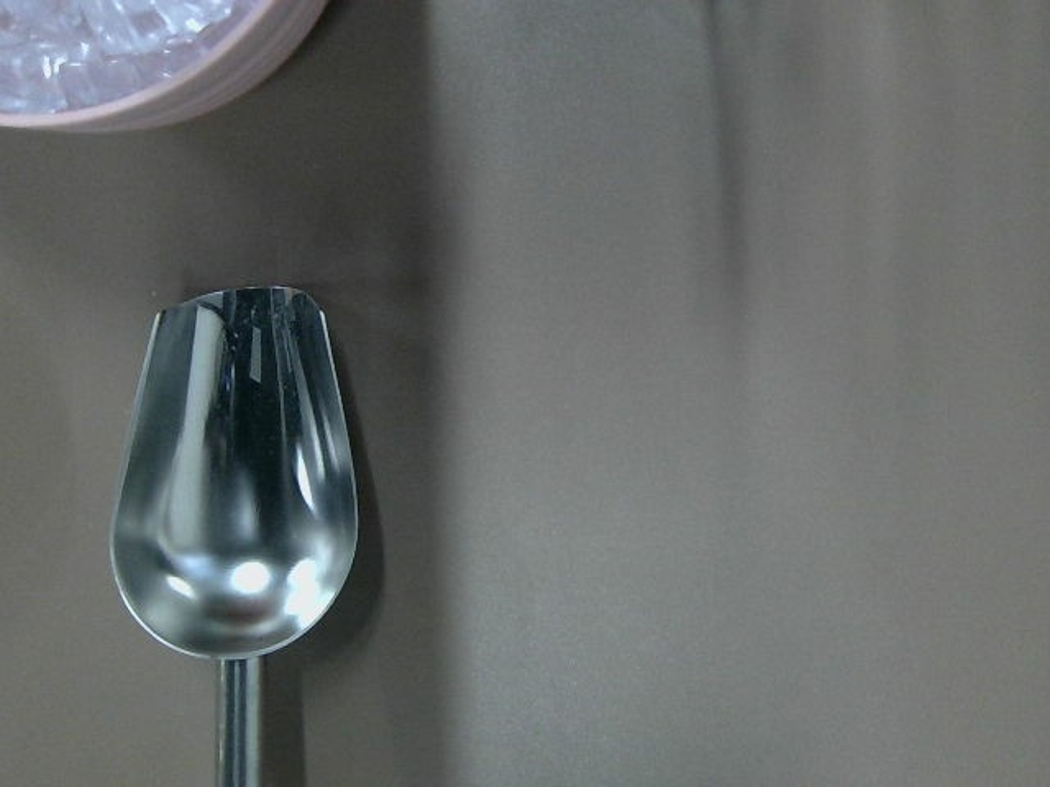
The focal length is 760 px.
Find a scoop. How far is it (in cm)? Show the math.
Location: (230, 491)
Edge pixels: (112, 536), (355, 536)
Apparent span = 355 - 112 = 243 px
Actual span ≈ 9.5 cm
Distance = focal length × actual span / apparent span = 760 × 9.5 / 243 = 29.7 cm
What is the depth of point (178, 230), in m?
0.33
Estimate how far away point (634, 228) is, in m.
0.32
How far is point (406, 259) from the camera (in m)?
0.32
